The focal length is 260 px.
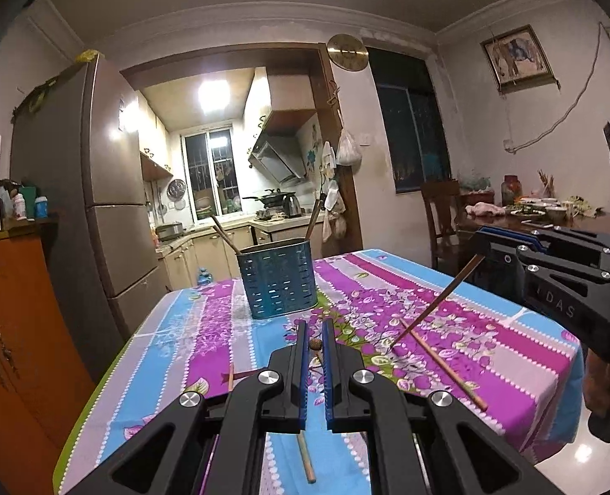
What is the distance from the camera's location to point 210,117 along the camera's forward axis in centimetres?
307.6

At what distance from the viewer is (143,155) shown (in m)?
1.917

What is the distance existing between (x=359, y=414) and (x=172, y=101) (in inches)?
123.66

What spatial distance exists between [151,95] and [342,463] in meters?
2.942

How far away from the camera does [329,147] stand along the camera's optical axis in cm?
174.9

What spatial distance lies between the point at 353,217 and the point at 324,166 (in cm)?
44.0

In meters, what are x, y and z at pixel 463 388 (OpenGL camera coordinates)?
(0.183, -0.162, -0.222)

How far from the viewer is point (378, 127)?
5.662 feet

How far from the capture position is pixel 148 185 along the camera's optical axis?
2.964 metres

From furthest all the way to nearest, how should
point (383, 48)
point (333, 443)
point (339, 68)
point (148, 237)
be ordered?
point (383, 48)
point (339, 68)
point (148, 237)
point (333, 443)

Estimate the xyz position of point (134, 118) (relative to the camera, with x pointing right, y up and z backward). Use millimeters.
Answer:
(-960, 737, -1073)

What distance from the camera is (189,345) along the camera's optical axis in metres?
0.438

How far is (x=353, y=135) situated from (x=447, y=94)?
1336 mm

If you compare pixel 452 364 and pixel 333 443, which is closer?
pixel 333 443

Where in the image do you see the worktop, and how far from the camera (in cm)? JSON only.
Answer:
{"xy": [523, 351], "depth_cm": 23.8}

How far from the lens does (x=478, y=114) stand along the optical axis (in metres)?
1.749

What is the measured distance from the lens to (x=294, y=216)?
2.325 metres

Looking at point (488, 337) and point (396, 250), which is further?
point (396, 250)
